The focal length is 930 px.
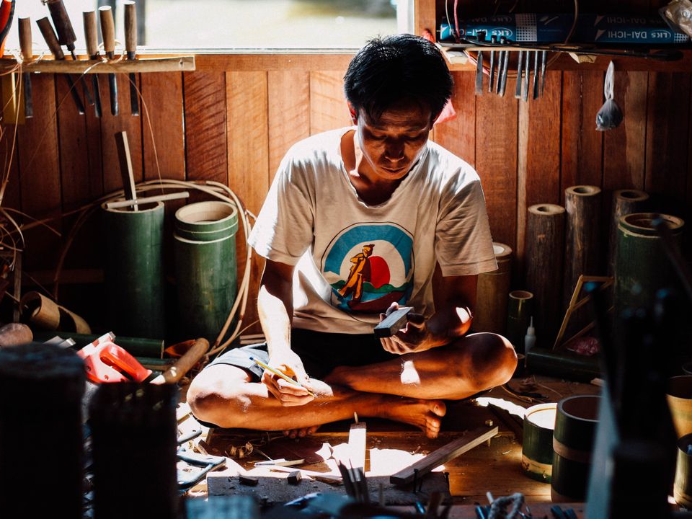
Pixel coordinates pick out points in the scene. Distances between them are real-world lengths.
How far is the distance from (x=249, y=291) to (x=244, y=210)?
0.43m

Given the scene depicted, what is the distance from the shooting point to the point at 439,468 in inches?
135

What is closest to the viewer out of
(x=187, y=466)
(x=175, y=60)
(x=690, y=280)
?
(x=690, y=280)

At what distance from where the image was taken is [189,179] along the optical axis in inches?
188

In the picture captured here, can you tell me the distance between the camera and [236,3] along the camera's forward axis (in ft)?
16.0

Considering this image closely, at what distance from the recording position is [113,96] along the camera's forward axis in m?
4.41

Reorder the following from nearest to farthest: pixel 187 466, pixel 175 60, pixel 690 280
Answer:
1. pixel 690 280
2. pixel 187 466
3. pixel 175 60

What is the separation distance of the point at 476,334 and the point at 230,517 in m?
2.25

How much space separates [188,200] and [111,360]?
3.53ft

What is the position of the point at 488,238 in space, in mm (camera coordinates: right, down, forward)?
(555, -80, 3640)

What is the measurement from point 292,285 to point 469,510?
5.74 ft

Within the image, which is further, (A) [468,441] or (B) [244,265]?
(B) [244,265]

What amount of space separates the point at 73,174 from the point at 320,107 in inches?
50.8

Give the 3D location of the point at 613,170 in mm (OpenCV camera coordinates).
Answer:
(1378, -458, 4809)

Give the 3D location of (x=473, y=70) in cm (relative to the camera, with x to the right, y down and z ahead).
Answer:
(63, -94, 463)

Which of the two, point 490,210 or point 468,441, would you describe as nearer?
point 468,441

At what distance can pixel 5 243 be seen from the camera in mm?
4646

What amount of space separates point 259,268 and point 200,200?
0.47 metres

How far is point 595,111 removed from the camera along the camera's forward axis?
15.5 ft

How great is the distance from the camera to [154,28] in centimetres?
477

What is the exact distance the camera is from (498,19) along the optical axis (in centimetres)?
447

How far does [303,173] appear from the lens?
144 inches
